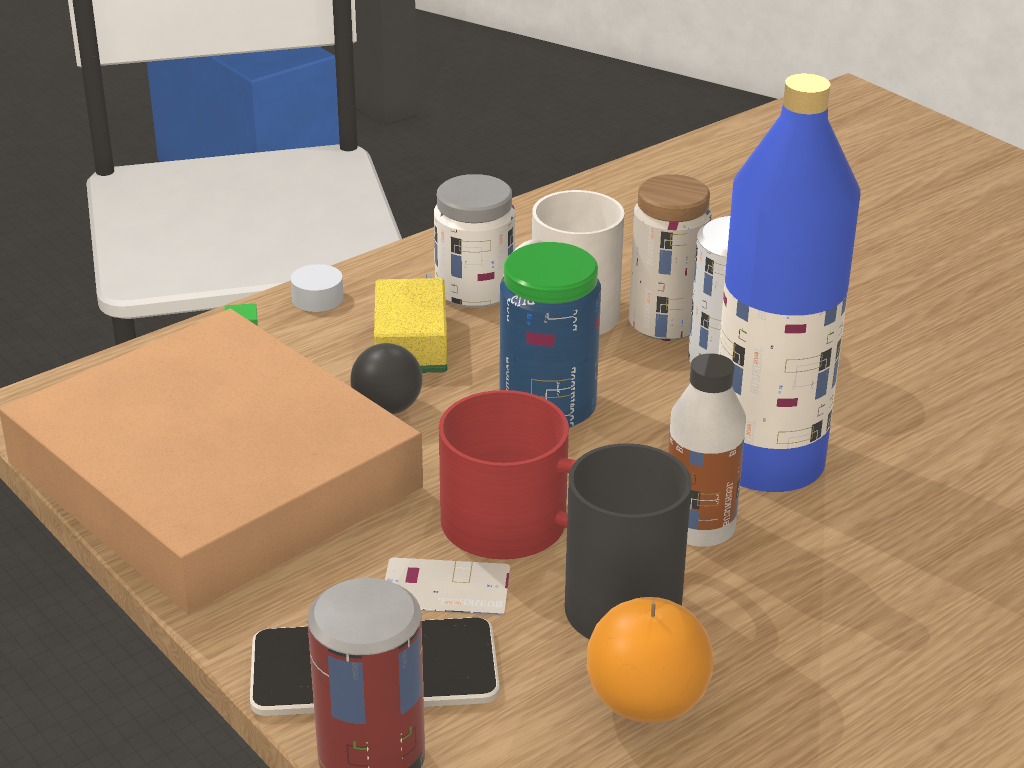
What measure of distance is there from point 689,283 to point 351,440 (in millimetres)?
339

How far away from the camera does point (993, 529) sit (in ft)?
4.274

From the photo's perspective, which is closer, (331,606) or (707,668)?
(331,606)

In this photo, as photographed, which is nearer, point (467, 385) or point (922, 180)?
point (467, 385)

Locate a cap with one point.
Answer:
(317, 288)

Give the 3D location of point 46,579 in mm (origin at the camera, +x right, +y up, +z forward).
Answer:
(-694, -292, 2672)

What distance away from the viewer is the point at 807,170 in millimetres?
1205

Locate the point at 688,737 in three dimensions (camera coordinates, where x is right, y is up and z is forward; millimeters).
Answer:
(111, -222, 1127)

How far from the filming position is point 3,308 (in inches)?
130.26

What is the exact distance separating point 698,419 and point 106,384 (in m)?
0.455

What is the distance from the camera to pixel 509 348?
4.493ft

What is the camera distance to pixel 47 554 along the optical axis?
2.721 meters

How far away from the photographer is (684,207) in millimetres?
1438

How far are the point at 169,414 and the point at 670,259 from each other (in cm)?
42.4

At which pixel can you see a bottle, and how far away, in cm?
(710,447), 123.5 cm

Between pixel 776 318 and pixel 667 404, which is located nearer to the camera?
pixel 776 318

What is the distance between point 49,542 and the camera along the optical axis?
2.744 m

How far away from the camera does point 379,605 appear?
3.427 ft

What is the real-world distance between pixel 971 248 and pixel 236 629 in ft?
2.634
